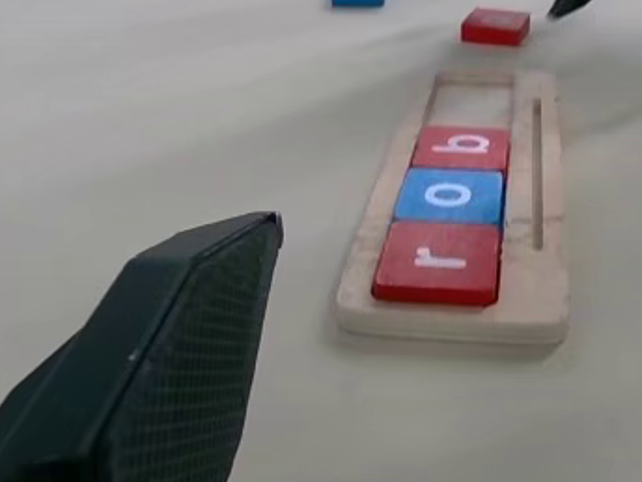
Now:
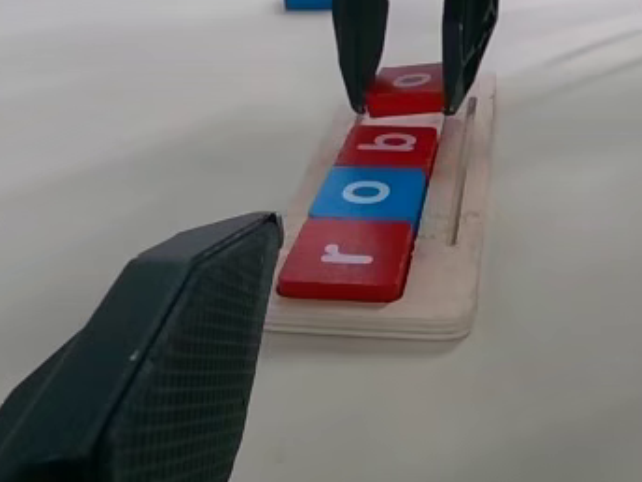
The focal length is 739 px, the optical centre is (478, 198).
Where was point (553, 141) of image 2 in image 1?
[617, 143]
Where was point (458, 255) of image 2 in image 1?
[546, 259]
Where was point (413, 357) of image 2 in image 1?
[506, 361]
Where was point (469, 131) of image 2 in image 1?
[538, 133]
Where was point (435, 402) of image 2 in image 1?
[535, 407]
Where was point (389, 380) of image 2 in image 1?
[485, 384]
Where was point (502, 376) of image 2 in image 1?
[597, 381]
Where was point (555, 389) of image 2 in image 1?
out of view
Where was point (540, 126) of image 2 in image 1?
[602, 128]
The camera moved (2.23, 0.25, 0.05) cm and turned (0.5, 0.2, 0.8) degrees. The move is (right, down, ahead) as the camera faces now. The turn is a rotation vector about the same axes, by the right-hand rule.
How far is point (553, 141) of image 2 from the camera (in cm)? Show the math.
In image 1: (617, 143)
Lens distortion: small
Corrected for the turn = (617, 143) rotated by (-0.5, -0.2, -0.8) degrees = (614, 148)
Shift in x = 614 - 553 = 61 px
Pixels from centre = 614 - 478 = 136 px
Depth = (focal length × move right - pixels from centre × move ahead) / shift = (739 × 2.23 - 136 × 0.05) / 61 = (1647.97 - 6.8) / 61 = 1641.17 / 61 = 26.9 cm
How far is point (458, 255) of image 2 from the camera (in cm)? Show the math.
In image 1: (546, 259)
Lens distortion: small
Corrected for the turn = (546, 259) rotated by (-0.5, -0.2, -0.8) degrees = (544, 265)
Shift in x = 544 - 458 = 86 px
Pixels from centre = 544 - 478 = 66 px
Depth = (focal length × move right - pixels from centre × move ahead) / shift = (739 × 2.23 - 66 × 0.05) / 86 = (1647.97 - 3.3) / 86 = 1644.67 / 86 = 19.1 cm
